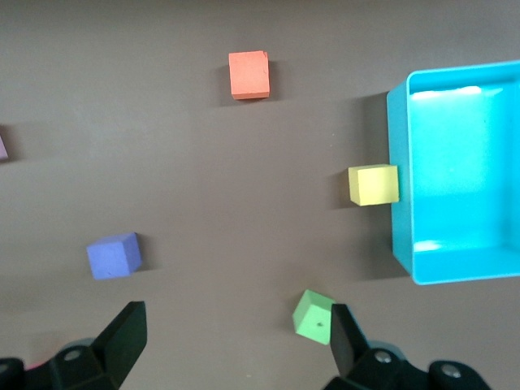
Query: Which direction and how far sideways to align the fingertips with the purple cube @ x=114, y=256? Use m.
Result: Should be 0.234 meters to the left.
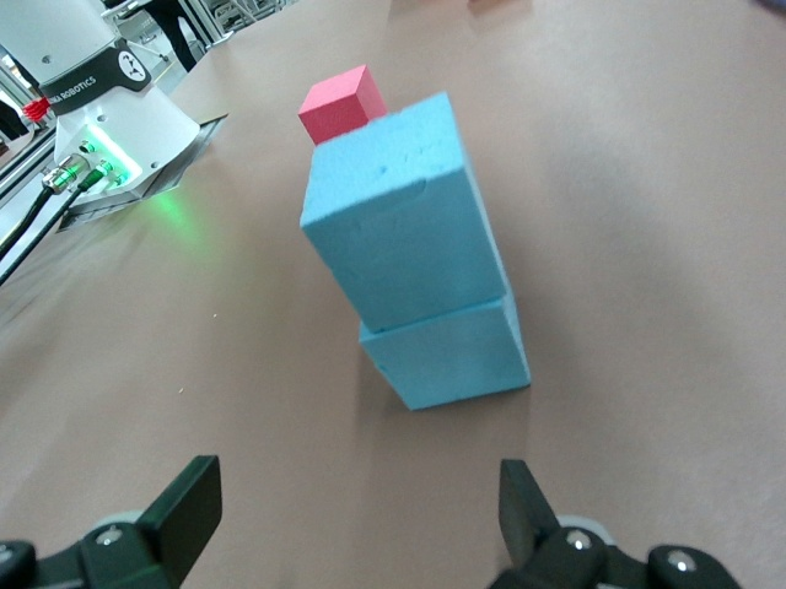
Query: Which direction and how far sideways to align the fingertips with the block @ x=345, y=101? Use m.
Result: Should be 0.031 meters to the left.
